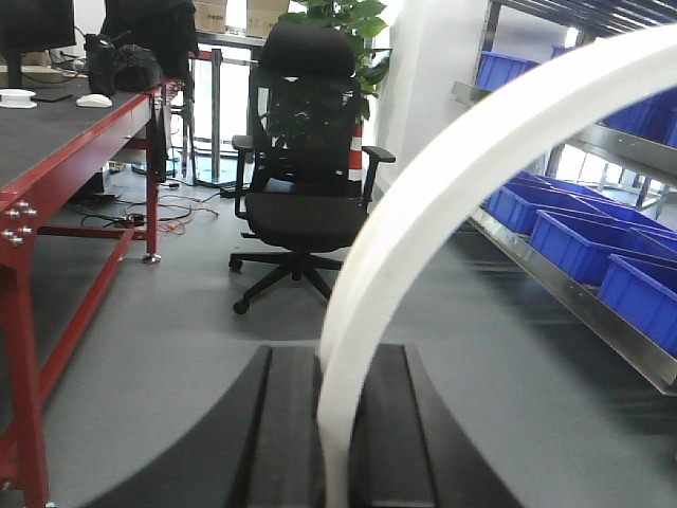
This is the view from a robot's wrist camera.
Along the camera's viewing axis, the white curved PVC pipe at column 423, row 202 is 0.08 m out.
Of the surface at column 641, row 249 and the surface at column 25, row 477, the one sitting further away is the surface at column 641, row 249.
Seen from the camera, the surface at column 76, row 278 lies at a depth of 2.15 m.
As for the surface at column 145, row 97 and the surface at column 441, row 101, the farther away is the surface at column 441, row 101.
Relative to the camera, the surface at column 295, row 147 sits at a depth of 2.26 m.
